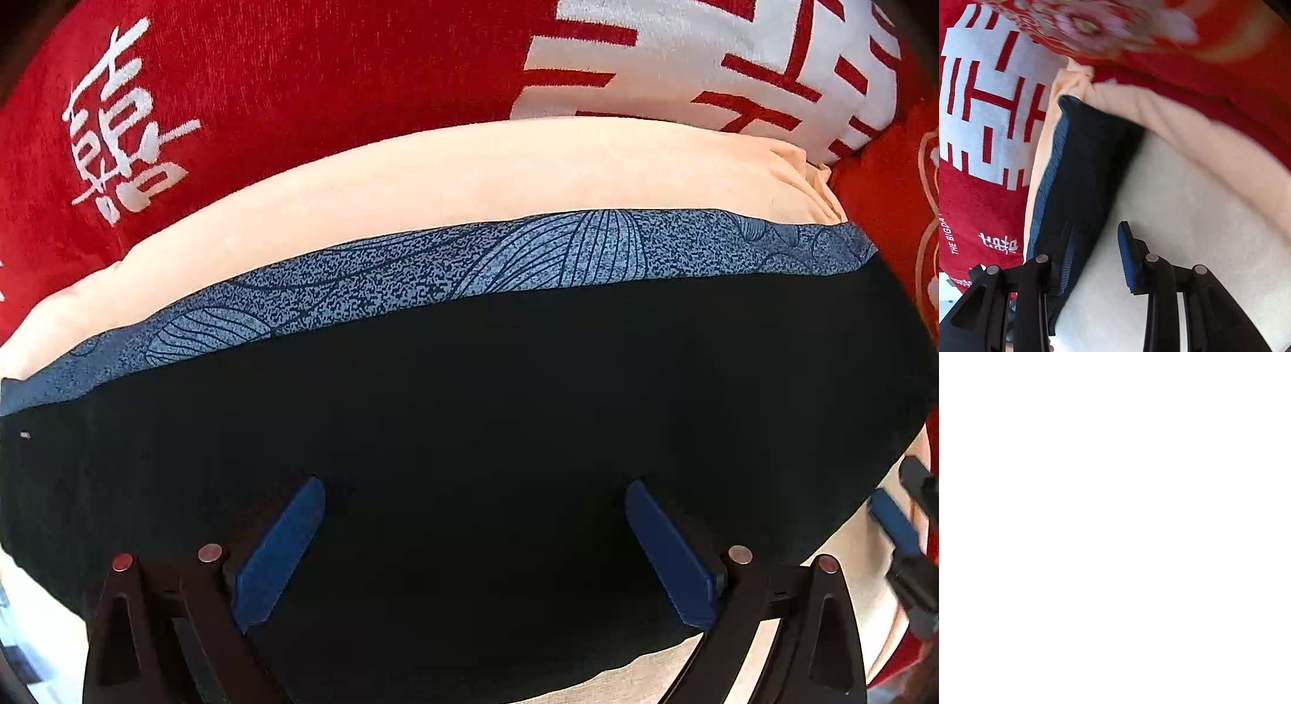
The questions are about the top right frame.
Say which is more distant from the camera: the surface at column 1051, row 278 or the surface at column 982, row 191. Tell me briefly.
The surface at column 982, row 191 is the more distant one.

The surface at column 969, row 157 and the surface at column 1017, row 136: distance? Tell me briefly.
Just about 111 mm.

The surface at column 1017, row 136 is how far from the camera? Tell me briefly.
254 mm or so.

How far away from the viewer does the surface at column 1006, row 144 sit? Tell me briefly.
250 mm or so.

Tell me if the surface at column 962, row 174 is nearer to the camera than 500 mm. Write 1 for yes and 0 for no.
1

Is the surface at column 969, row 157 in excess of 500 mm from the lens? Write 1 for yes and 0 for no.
0

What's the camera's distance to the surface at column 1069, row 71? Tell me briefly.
The camera is 220 mm from the surface at column 1069, row 71.

